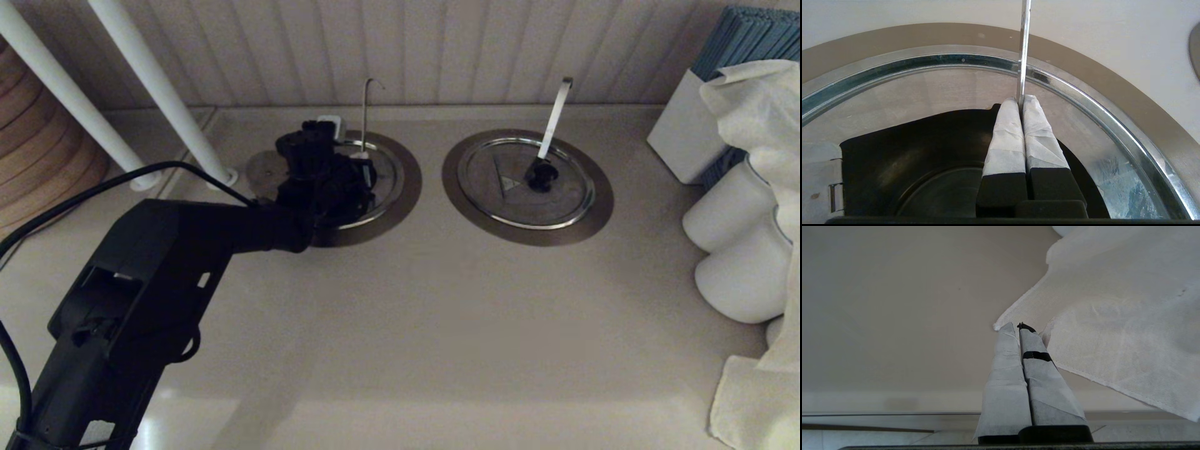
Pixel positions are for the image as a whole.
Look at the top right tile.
The depth of the surface at (1167,165) is 0.13 metres.
In the real scene, the surface at (1179,195) and the surface at (1151,151) are separated by 0.03 metres, point to point.
The z-distance from the camera to the surface at (1179,195) is 0.12 metres.
From where the picture was taken, the surface at (1151,151) is about 0.13 metres away.
Looking at the surface at (1179,162) and the surface at (1198,39), the one further back is the surface at (1198,39).
The surface at (817,111) sits 0.13 metres from the camera.
